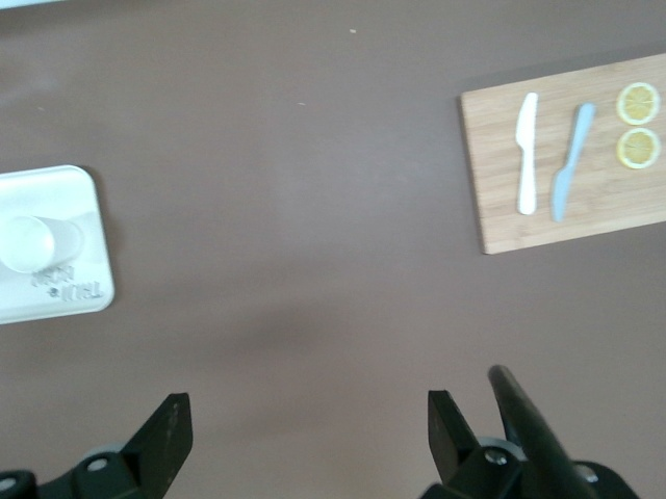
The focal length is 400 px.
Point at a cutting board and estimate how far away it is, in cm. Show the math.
Position in the image: (614, 197)
Endpoints: (560, 74), (590, 234)
Span in pixels = sqrt((590 - 560)**2 + (234 - 74)**2) = 163 px
Real span ~ 23.5 cm
Distance = focal length * real span / span in pixels = 400 * 23.5 / 163 = 57.7 cm
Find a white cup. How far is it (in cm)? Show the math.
Position in the image: (35, 243)
Endpoints: (41, 217), (41, 269)
Span in pixels = 269 - 217 = 52 px
Real span ~ 7.2 cm
Distance = focal length * real span / span in pixels = 400 * 7.2 / 52 = 55.4 cm
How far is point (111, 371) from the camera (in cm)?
62.7
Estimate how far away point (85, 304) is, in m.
0.613
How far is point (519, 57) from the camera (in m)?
0.580
